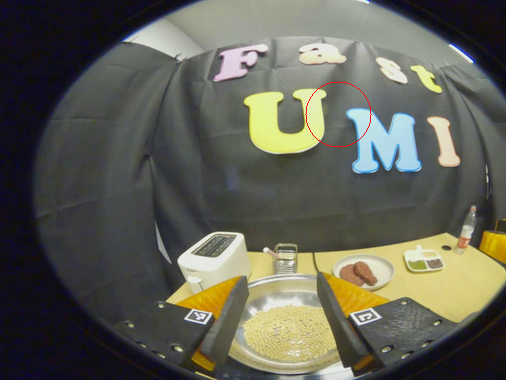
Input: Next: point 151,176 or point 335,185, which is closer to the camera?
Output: Point 335,185 is the nearer one.
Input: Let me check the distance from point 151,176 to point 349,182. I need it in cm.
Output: ~94.1cm
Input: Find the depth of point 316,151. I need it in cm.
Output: The depth is 62.3cm.
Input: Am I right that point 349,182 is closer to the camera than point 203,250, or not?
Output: no
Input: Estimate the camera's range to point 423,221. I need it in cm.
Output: It's 50.4cm away.
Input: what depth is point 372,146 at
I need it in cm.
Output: Its depth is about 56.0cm.
